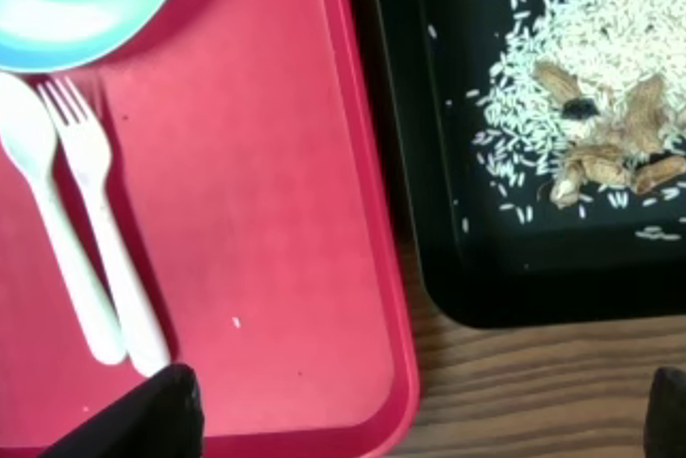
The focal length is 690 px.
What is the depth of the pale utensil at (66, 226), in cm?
34.8
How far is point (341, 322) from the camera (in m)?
0.339
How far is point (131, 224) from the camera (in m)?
0.351
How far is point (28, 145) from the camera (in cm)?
34.6
